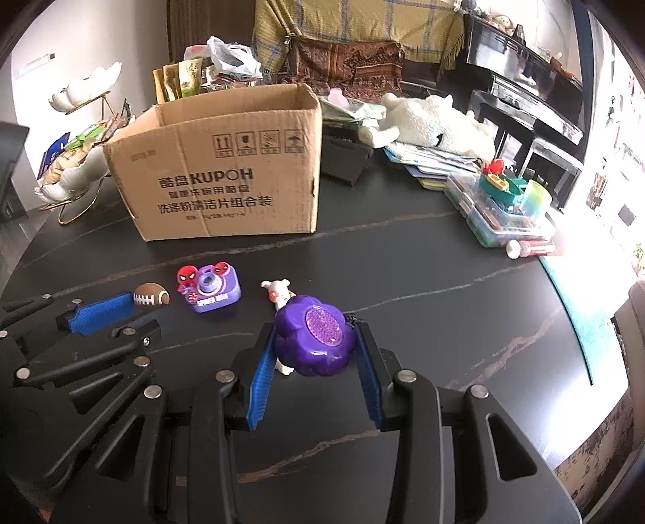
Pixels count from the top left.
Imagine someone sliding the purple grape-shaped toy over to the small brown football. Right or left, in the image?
left
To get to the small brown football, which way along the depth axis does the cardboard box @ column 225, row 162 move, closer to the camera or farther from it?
closer
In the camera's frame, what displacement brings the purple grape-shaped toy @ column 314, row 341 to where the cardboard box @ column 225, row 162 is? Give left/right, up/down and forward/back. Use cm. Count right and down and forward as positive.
-8.5, -12.5, 11.5
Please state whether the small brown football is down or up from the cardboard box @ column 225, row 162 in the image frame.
down
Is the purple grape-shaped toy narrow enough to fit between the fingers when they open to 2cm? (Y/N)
N
